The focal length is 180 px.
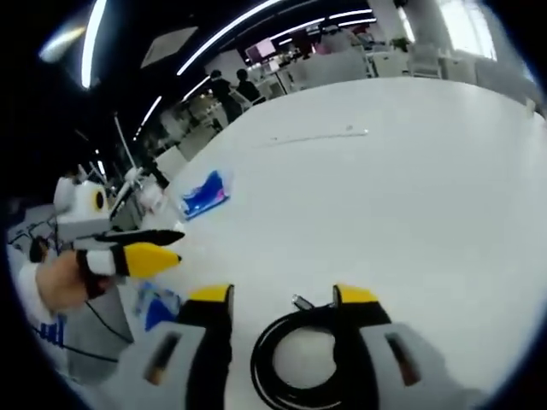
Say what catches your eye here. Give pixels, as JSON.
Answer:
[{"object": "coiled black cable", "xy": [296, 363]}]

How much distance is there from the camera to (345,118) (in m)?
0.39

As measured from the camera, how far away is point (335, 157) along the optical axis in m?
0.30

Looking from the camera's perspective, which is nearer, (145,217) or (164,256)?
(164,256)

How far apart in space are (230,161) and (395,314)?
0.51 m

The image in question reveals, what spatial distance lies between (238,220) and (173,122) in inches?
230.23

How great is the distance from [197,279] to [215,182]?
207mm

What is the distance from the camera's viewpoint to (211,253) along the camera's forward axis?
10.48 inches

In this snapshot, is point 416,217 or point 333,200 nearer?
point 416,217

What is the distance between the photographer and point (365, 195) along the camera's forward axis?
216mm

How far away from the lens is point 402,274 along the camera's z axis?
0.13m

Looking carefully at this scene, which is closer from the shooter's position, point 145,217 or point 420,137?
point 420,137

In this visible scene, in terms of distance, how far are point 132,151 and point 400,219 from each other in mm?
821

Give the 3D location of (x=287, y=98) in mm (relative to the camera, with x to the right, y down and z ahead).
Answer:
(33, -568, 809)

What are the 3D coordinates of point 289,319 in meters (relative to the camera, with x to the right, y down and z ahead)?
(0.007, 0.100, 0.137)

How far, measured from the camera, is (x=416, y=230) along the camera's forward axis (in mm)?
153

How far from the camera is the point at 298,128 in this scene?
448 mm

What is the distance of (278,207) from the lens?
0.27 m
